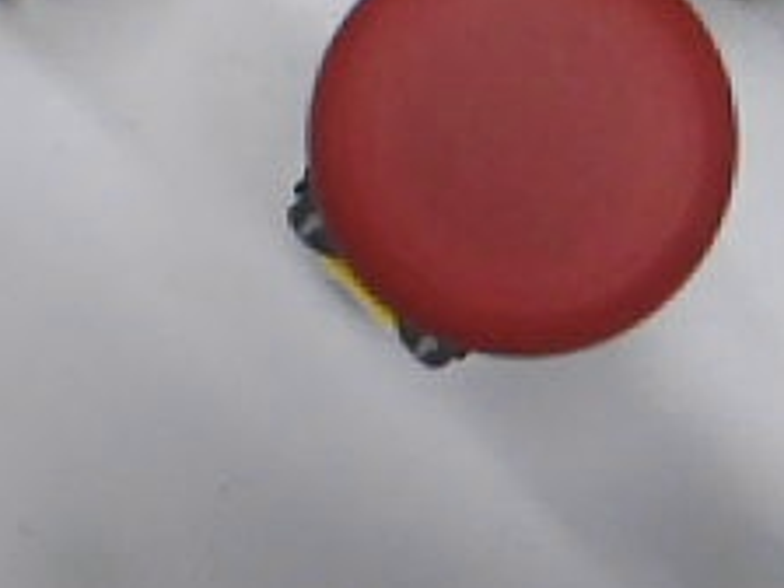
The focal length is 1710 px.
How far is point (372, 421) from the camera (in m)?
0.222
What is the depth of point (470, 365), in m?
0.223
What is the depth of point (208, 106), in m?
0.225
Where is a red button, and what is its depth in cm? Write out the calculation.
Pixel: (526, 131)
Edge pixels: (309, 140), (733, 140)
Span in pixels = 733 − 309 = 424 px
Actual span ≈ 3.7 cm
Depth = focal length × actual span ÷ span in pixels = 1710 × 3.7 ÷ 424 = 14.9 cm
